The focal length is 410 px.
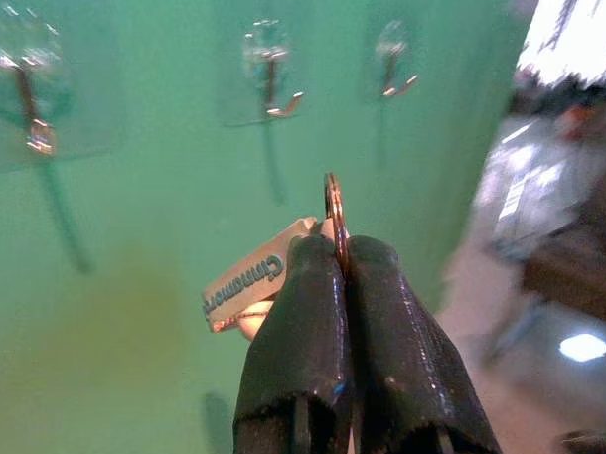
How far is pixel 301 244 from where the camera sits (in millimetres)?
93

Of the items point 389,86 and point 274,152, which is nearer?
point 274,152

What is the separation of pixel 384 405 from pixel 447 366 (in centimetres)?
1.2

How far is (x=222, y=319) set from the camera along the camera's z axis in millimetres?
138

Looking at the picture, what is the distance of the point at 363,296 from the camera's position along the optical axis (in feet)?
0.235

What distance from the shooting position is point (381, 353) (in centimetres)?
6.1

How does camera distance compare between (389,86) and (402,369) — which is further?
(389,86)

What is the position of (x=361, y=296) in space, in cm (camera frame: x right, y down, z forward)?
(1.0, 1.2, 7.2)

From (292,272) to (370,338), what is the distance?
2.4 cm

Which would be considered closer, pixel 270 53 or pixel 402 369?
pixel 402 369

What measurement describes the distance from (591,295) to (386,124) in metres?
1.004

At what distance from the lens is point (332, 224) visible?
3.98 inches

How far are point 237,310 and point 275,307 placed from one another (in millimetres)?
62

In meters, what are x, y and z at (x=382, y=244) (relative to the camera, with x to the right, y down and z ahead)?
(0.018, 0.004, 0.089)

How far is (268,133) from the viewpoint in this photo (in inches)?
8.03

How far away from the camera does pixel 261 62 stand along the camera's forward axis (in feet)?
0.598

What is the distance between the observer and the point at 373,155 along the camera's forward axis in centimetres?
28.4
